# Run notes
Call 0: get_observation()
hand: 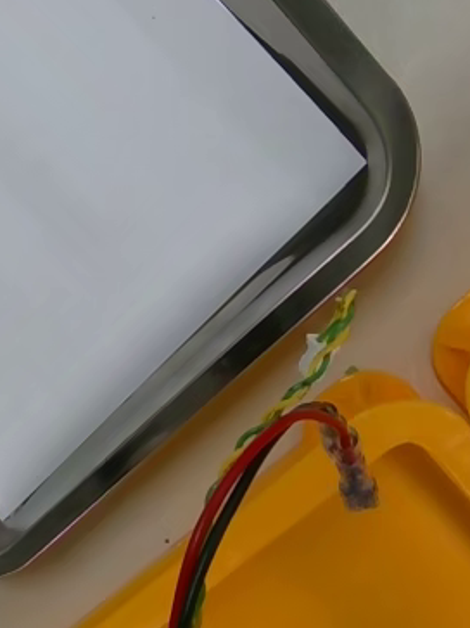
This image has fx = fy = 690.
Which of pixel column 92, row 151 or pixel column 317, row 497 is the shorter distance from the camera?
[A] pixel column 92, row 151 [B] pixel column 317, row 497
B

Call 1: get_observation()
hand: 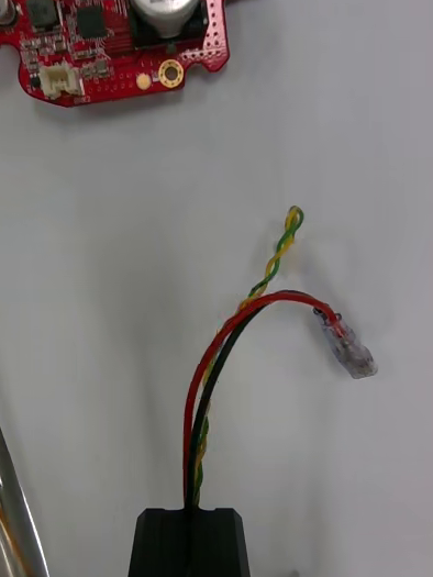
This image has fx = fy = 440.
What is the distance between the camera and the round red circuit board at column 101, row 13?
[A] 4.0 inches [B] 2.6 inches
A

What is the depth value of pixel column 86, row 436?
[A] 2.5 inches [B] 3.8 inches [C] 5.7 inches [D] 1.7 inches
C

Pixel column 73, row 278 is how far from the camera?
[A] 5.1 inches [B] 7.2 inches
A

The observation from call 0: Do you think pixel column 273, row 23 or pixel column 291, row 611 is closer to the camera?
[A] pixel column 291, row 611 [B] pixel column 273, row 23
B

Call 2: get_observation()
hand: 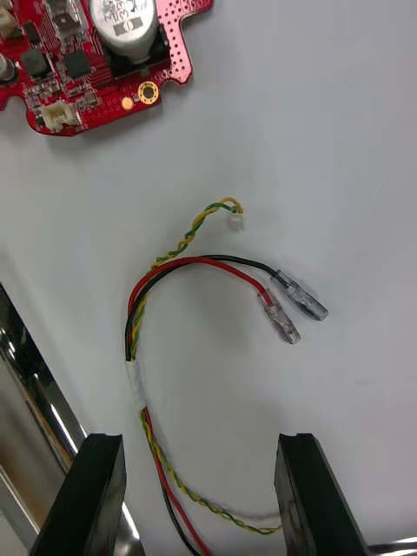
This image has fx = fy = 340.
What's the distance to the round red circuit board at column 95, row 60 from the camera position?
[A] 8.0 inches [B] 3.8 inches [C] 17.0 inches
B

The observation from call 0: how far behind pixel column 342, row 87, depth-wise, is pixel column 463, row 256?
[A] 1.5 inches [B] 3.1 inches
A

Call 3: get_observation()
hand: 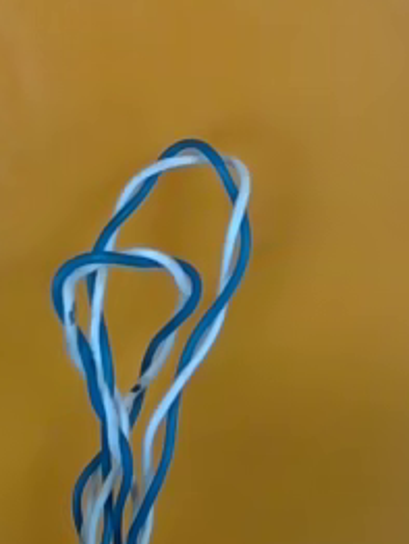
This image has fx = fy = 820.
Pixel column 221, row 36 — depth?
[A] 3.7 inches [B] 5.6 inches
A

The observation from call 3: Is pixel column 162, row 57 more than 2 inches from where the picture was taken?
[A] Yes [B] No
A

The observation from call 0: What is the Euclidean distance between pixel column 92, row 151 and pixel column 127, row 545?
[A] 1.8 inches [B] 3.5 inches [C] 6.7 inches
C

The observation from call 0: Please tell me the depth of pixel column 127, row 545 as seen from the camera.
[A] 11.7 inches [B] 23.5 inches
A

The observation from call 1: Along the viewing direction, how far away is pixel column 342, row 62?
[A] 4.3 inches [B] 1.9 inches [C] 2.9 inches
A

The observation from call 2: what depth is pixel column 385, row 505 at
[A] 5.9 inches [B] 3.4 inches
A

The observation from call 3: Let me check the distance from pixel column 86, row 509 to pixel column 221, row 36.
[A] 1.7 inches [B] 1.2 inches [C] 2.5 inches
C

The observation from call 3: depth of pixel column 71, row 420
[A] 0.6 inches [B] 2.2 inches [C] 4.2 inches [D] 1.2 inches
C

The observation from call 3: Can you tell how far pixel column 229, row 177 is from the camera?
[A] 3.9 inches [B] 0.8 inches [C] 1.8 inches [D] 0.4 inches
A

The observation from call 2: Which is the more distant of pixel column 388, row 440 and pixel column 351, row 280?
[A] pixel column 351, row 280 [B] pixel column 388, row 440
B

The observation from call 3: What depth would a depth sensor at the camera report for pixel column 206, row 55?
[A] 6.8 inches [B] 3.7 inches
B

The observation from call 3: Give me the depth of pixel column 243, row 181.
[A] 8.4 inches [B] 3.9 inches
B

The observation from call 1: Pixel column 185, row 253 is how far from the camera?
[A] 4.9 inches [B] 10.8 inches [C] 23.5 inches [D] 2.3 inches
A

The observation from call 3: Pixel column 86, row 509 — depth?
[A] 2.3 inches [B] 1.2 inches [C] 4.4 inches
C

